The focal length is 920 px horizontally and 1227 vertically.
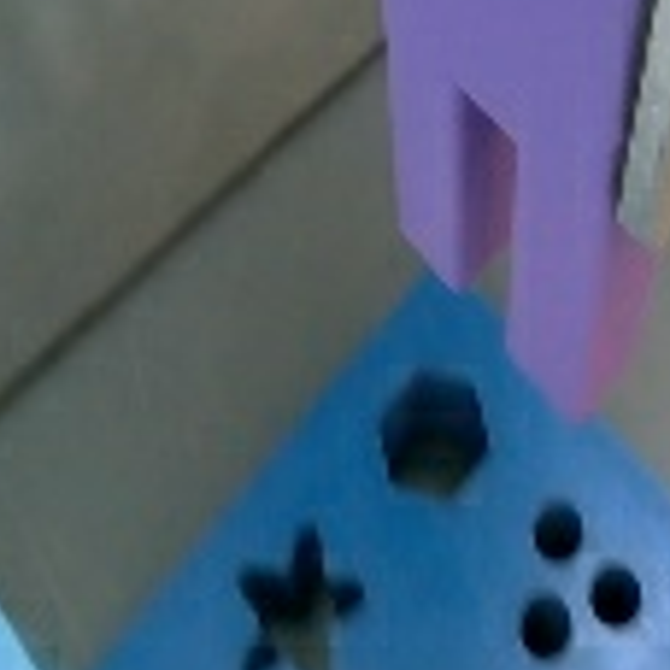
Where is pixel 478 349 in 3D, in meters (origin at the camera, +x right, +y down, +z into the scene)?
(0.058, 0.004, 0.366)

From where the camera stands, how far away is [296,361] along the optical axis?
0.434 meters

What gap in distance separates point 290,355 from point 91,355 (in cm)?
9.4

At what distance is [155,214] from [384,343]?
14.3cm

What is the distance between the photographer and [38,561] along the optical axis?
0.414 metres

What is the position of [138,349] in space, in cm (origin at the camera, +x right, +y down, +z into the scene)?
(-9.0, 0.4, 44.7)

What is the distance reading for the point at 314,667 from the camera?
375 millimetres

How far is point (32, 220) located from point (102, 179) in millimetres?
34

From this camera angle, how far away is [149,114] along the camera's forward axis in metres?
0.449

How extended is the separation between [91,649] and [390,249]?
185mm

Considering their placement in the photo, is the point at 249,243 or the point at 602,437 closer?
the point at 602,437

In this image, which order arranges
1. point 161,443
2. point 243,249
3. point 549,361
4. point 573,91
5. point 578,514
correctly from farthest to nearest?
point 243,249 > point 161,443 > point 578,514 > point 549,361 > point 573,91

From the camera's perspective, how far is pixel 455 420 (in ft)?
1.278

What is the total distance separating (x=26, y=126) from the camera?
16.83 inches

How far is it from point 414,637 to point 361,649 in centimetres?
1.8

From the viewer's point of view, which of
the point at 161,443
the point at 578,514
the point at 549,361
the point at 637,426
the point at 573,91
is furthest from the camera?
the point at 161,443

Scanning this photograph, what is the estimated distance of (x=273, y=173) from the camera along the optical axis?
476mm

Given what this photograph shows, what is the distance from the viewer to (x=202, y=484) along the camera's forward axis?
417mm

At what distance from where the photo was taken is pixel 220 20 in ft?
1.493

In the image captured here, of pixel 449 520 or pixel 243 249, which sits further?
pixel 243 249

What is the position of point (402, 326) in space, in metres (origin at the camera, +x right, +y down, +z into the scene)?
(0.028, -0.003, 0.374)

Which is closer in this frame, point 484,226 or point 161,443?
point 484,226
